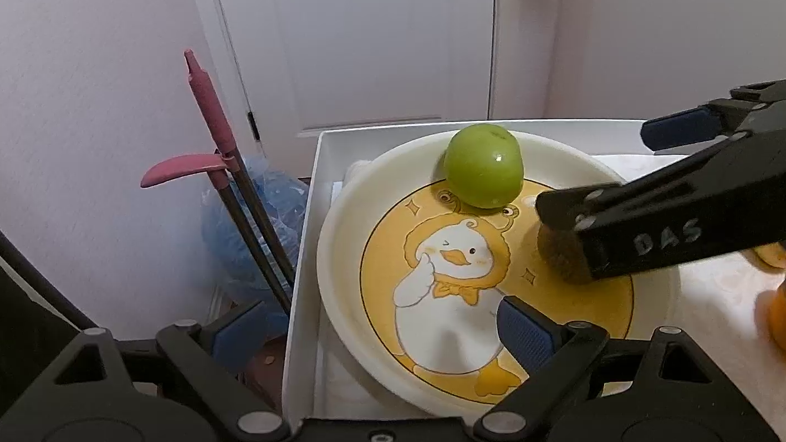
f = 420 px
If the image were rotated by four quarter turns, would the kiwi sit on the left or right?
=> right
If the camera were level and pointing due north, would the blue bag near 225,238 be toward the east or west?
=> west
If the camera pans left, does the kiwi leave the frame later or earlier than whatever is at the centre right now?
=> earlier
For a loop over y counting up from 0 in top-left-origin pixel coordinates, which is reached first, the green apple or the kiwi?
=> the green apple
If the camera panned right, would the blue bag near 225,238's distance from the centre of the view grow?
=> yes
